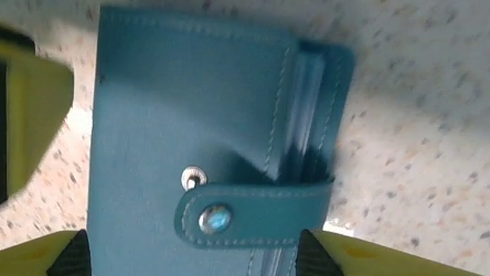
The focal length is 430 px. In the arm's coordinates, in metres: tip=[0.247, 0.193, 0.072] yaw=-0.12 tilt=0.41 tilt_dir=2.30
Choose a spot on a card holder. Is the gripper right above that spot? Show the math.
Card holder: pixel (185, 142)
Where the gripper would land: (229, 189)
Gap right in the image ~ -0.017 m
Gap up in the image ~ 0.009 m
Image right, in the arm's axes = (cos(yaw), sin(yaw)) = (cos(-0.12), sin(-0.12)) = (0.993, -0.120)
Image up, in the arm's axes = (-sin(yaw), cos(yaw)) = (0.120, 0.993)
Move = gap right * image right + gap up * image up = -0.017 * (0.993, -0.120) + 0.009 * (0.120, 0.993) = (-0.016, 0.011) m
Target = tip + move = (0.247, 0.193) + (-0.016, 0.011) = (0.231, 0.204) m
Length of the move = sqrt((-0.016)**2 + 0.011**2) = 0.019 m
Lined up (within 0.02 m)? 0.019 < 0.02, so yes
